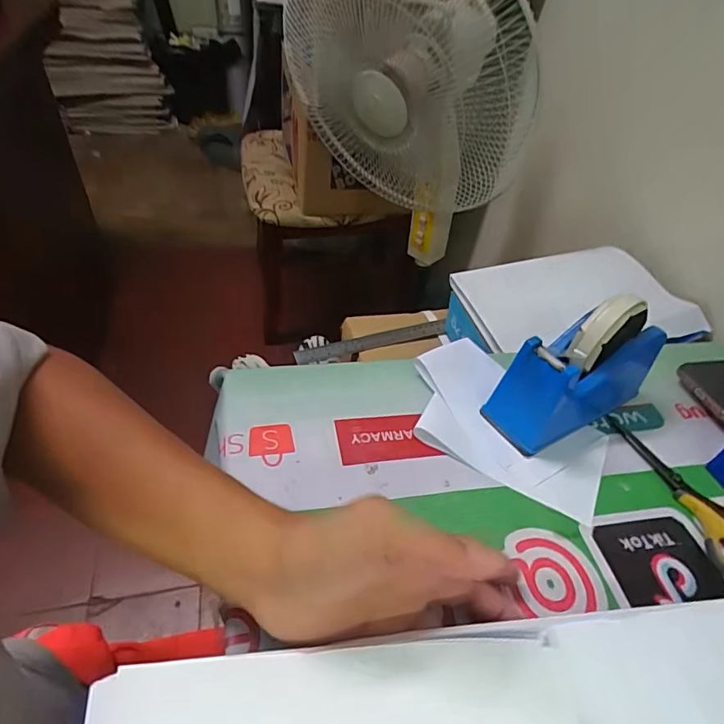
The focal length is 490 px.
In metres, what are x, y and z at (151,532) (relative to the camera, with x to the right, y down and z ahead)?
(-0.115, 0.093, 0.269)

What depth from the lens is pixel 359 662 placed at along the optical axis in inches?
9.48

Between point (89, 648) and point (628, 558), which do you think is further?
point (89, 648)

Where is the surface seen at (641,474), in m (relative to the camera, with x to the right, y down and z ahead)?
(0.227, 0.091, 0.396)

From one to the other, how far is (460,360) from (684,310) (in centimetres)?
37.5

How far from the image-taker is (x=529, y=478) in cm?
37.9

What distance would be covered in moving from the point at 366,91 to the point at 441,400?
0.473m

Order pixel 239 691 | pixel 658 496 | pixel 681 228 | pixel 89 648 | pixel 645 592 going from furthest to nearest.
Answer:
pixel 681 228 > pixel 89 648 > pixel 658 496 > pixel 645 592 > pixel 239 691

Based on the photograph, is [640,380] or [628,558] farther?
[640,380]

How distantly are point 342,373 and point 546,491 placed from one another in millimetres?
194

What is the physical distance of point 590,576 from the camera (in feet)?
1.069

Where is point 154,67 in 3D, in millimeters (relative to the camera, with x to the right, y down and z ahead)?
(-878, -1243, 2085)

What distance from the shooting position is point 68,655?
0.415 m

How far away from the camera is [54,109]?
4.541 ft

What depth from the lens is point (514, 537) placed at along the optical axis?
1.114ft

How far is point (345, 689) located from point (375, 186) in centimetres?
83.9

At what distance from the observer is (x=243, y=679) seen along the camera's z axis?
0.773 feet

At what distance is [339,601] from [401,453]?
0.155 meters

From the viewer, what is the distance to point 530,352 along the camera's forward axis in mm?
371

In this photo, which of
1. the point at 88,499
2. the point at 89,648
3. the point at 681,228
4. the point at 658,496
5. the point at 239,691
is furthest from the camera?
the point at 681,228

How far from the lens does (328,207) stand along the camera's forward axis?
3.749ft

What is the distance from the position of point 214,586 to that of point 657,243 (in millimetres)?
1035

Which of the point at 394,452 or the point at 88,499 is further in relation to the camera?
the point at 394,452
